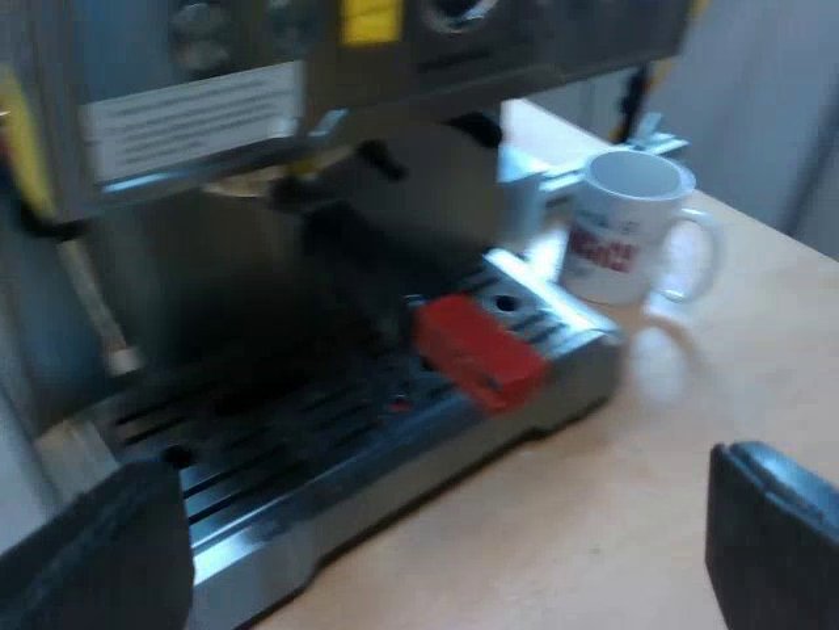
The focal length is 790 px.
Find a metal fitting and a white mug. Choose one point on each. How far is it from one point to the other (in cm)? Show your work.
Metal fitting: at (657, 138), depth ≈ 80.3 cm
White mug: at (635, 226), depth ≈ 57.4 cm
Gap in the image plane ≈ 14.4 cm
Depth gap = 80.3 - 57.4 = 22.9 cm
Straight-line distance = √(gap in the image plane² + depth gap²) = √(14.4² + 22.9²) = 27.1 cm
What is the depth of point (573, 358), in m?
0.480
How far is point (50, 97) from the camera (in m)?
0.220
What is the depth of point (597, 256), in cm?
60.1
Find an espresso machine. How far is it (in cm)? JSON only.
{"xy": [264, 118], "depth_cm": 26.5}
